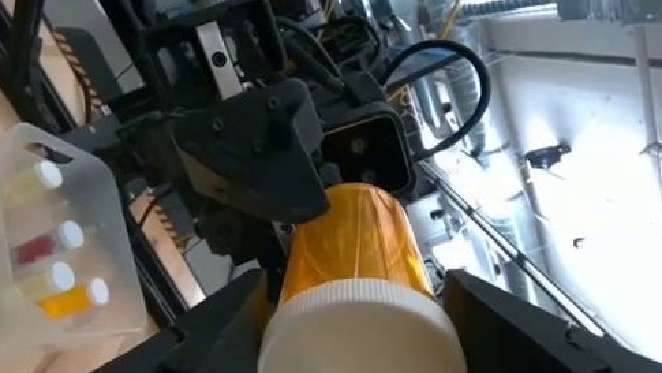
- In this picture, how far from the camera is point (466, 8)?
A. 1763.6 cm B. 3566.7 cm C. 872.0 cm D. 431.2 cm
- D
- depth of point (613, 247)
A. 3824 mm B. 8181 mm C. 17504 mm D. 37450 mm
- A
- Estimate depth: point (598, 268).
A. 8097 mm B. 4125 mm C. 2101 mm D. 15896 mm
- B
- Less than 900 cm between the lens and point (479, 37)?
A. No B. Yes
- B
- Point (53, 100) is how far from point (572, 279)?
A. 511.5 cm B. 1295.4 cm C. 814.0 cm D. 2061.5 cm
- A
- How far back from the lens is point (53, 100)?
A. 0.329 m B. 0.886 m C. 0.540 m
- C
